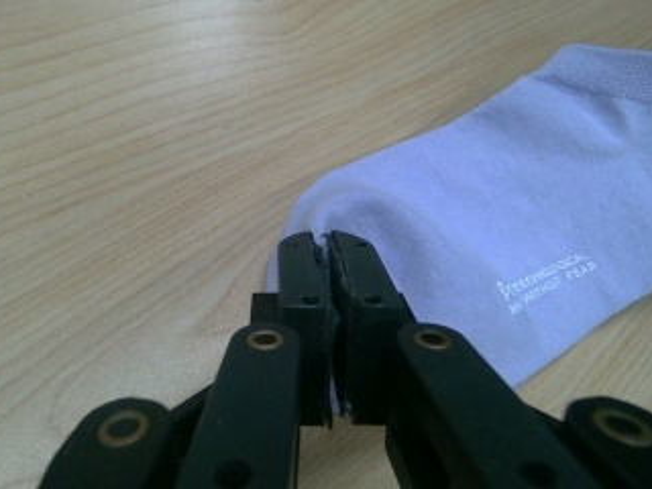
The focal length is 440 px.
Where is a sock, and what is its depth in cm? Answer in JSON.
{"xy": [528, 212], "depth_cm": 14.7}
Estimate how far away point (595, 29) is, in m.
0.240
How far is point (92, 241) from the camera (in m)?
0.131
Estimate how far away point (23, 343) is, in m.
0.114
